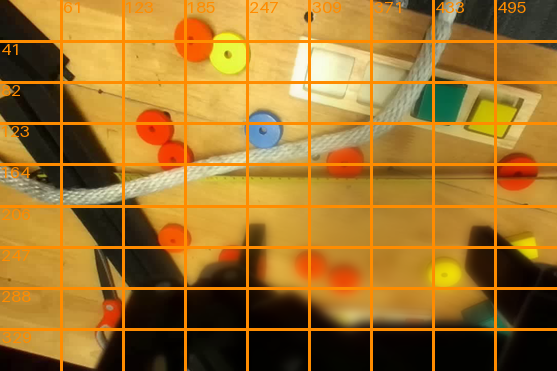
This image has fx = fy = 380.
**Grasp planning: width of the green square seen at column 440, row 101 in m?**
around 0.036 m

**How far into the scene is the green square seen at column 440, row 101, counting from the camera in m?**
around 0.326 m

